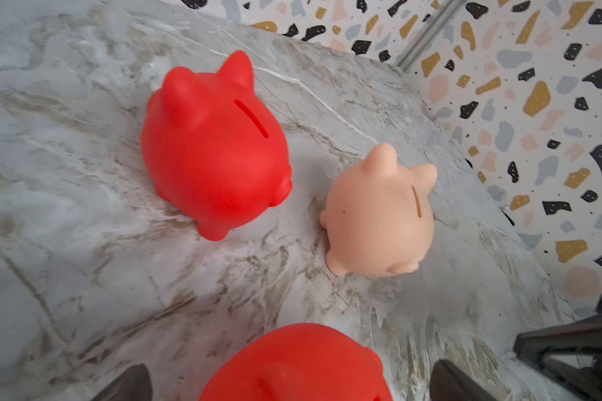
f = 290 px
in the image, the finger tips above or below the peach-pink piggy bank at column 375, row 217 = below
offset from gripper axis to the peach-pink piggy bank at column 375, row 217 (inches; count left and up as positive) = (-2.9, -1.2)
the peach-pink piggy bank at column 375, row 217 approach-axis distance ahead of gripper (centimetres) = 16.4
